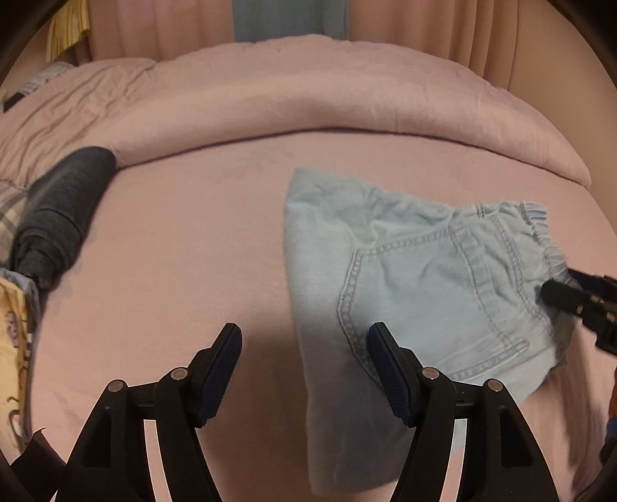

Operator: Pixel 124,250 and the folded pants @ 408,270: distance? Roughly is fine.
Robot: 26 cm
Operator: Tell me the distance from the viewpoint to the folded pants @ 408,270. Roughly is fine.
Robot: 14 cm
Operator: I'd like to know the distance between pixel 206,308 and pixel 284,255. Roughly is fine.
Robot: 7 cm
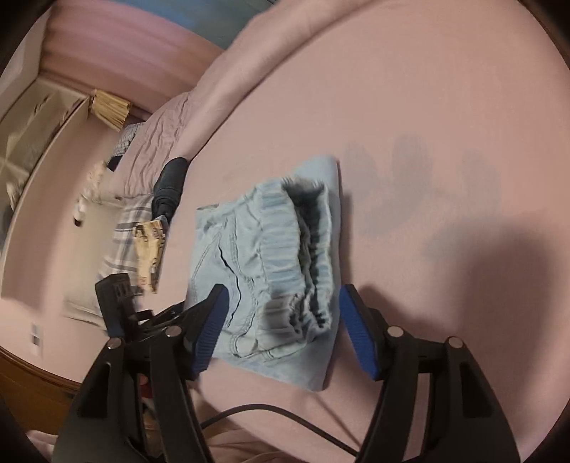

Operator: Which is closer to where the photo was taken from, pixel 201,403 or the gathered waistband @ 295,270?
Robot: The gathered waistband @ 295,270
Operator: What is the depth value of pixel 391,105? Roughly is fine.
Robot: 15 cm
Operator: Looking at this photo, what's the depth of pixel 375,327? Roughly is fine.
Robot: 7 cm
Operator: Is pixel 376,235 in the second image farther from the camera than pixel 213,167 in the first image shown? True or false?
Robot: False
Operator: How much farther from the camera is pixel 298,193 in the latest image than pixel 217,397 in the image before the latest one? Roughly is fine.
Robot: 8 cm
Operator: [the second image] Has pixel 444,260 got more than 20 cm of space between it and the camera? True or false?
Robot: False
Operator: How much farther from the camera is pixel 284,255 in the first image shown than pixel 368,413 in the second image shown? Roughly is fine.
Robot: 9 cm
